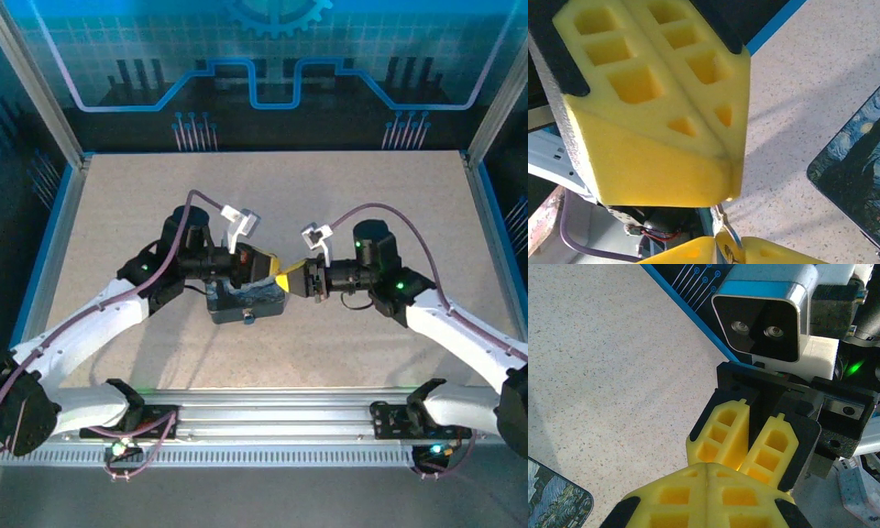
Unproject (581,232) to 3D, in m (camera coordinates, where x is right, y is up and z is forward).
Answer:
(-0.282, -0.232, 0.737)

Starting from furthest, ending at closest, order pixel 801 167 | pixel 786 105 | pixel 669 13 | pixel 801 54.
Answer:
pixel 801 54, pixel 786 105, pixel 801 167, pixel 669 13

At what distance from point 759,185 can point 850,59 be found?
221 mm

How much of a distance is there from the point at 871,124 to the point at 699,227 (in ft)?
0.97

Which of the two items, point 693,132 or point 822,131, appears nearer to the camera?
point 693,132

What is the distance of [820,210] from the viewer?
1.121 ft

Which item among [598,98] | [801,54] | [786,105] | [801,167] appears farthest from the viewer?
[801,54]

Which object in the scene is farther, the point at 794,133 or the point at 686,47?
the point at 794,133

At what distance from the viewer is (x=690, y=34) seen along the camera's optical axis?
9.0 cm

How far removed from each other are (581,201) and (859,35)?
72.2 cm

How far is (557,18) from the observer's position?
0.08 metres

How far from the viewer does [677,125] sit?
0.07 meters

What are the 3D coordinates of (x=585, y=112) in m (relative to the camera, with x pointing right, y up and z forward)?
(-0.025, 0.004, 0.068)

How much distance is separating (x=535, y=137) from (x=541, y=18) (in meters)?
0.37

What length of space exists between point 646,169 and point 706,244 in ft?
0.09

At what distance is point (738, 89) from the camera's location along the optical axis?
0.08m

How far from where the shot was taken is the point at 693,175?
0.07 m

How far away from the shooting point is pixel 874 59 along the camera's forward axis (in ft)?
1.32

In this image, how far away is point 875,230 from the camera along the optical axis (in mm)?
215

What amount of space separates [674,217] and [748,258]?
1.368ft

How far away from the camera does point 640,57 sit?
0.08 meters

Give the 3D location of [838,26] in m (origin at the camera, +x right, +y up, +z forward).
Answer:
(0.216, 0.170, 0.494)

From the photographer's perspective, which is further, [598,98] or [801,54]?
[801,54]
